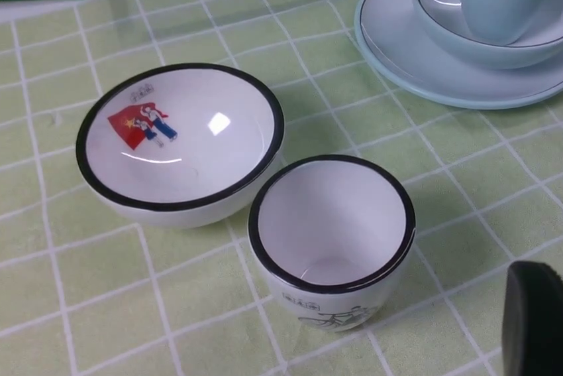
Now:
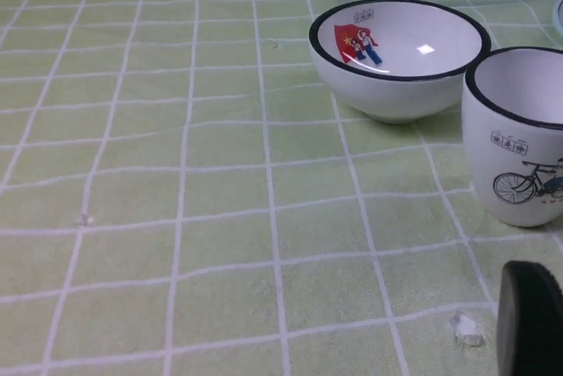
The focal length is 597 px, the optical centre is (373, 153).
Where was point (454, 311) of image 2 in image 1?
out of view
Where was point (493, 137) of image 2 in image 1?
[285, 296]
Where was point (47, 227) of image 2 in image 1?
out of view
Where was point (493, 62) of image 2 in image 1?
[282, 188]
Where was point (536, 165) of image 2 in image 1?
[332, 314]
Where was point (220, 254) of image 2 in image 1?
out of view
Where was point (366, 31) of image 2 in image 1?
[150, 105]
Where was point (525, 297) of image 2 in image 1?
on the gripper
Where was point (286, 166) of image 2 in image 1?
[85, 307]
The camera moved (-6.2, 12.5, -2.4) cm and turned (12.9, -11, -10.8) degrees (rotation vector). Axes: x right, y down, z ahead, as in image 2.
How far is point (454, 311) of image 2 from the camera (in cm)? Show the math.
In image 1: out of view, so can't triangulate
Depth ≈ 27.1 cm
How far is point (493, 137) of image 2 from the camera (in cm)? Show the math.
In image 1: (285, 296)
Lens distortion: small
Corrected for the turn = (285, 296) rotated by (-12.9, 11, 10.8) degrees = (357, 435)
Disparity in y = 435 - 137 = 298 px
Pixels from centre = 435 - 153 = 282 px
Depth = (focal length · move down - pixels from centre · move ahead) / disparity = (597 · 12.5 - 282 · (-2.4)) / 298 = (7462.5 - (-676.8)) / 298 = 8139.3 / 298 = 27.3 cm
